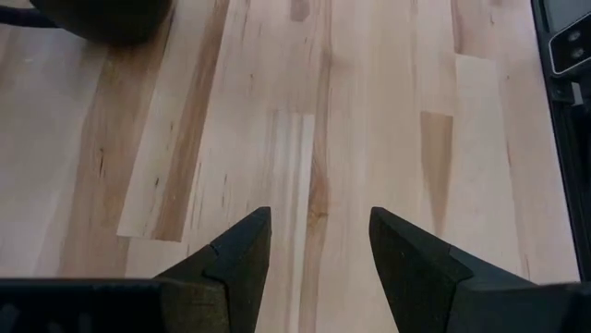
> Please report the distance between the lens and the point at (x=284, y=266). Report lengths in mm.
215 mm
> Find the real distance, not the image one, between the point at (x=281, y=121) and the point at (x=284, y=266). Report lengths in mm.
114 mm
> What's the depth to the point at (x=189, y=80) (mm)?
246 mm
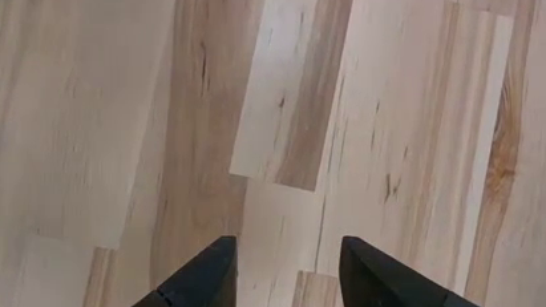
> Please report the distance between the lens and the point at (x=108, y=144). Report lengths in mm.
208 mm
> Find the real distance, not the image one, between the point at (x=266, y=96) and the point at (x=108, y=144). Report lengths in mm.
81 mm
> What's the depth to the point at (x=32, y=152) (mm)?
203 mm
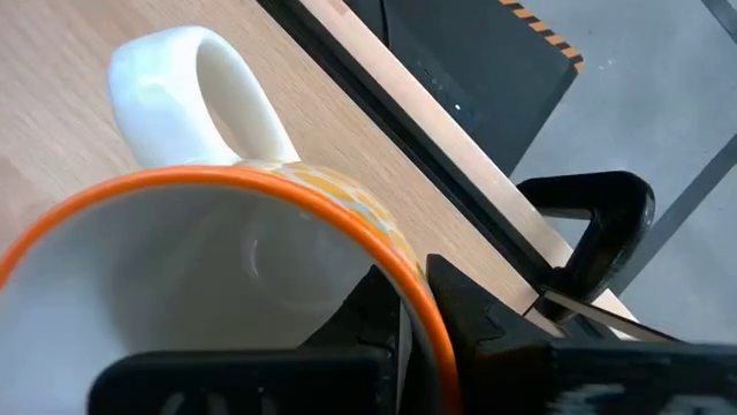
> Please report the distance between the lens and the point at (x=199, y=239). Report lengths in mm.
119 mm
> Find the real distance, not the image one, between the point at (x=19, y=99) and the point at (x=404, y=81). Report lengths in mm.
180 mm
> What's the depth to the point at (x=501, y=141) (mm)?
1072 mm
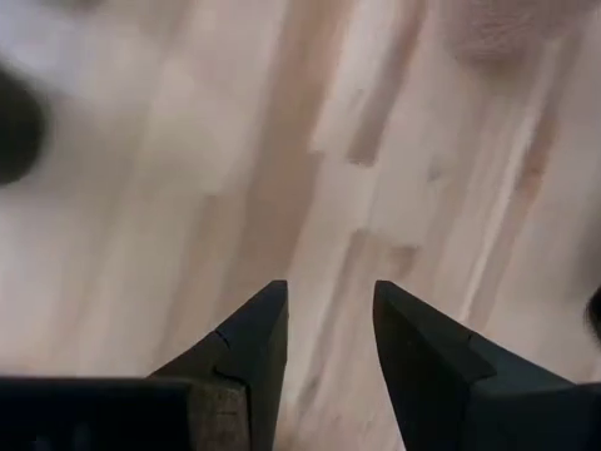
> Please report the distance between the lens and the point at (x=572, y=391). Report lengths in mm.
40 mm
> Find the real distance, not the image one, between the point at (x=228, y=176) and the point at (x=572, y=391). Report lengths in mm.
241 mm
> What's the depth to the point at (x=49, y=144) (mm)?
267 mm
